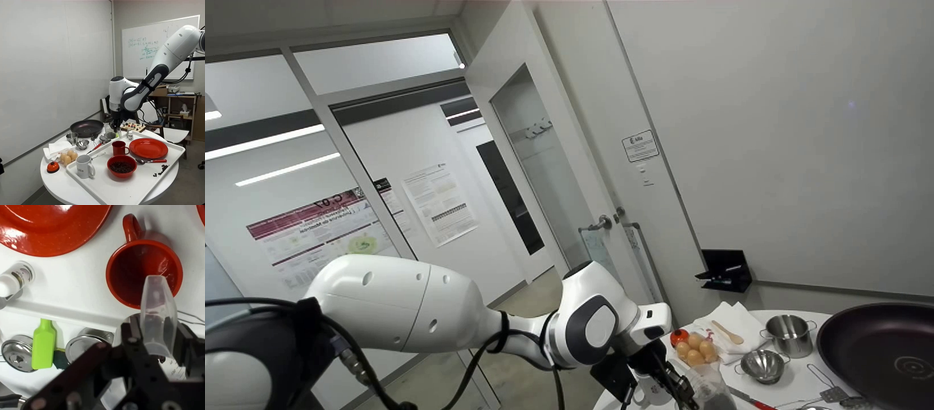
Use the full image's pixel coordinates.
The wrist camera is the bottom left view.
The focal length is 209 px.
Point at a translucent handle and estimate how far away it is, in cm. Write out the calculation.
Pixel: (156, 299)
Edges: (140, 314), (177, 317)
Size in pixels = sqrt((177 - 140)^2 + (317 - 314)^2) = 37 px
Real size: about 2.6 cm
Depth = focal length * real size / size in pixels = 209 * 2.6 / 37 = 14.7 cm
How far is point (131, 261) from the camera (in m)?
0.31
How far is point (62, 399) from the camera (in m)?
0.08
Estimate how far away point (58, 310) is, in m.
0.40
